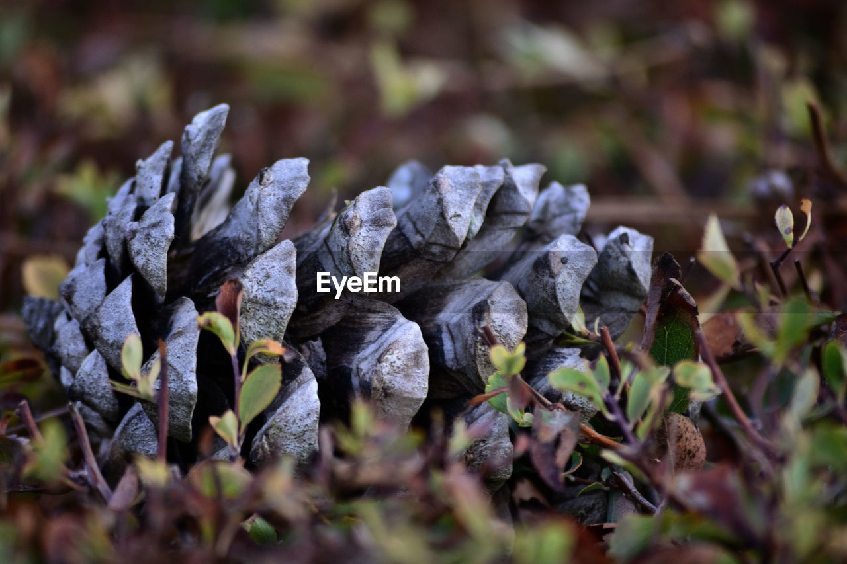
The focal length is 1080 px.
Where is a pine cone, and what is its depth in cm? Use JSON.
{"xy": [345, 325], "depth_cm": 14.8}
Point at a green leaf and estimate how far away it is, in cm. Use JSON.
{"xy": [676, 348], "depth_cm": 14.7}
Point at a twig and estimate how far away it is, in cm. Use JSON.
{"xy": [731, 395], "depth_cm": 13.0}
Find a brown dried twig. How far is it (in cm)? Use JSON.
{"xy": [89, 455], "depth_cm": 13.3}
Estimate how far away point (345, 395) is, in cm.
14.4
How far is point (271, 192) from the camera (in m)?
0.143
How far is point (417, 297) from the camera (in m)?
0.154
